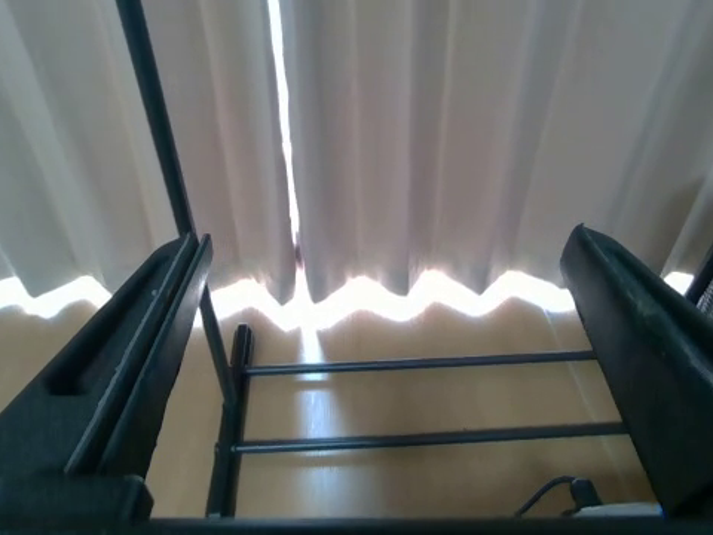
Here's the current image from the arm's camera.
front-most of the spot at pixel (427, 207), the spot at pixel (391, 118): The spot at pixel (391, 118)
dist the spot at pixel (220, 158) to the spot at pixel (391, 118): 33cm
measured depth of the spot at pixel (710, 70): 82cm
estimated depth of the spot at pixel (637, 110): 84cm
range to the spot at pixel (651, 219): 101cm
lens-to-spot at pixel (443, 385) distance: 95cm
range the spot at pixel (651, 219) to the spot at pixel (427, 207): 46cm
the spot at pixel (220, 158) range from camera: 92cm
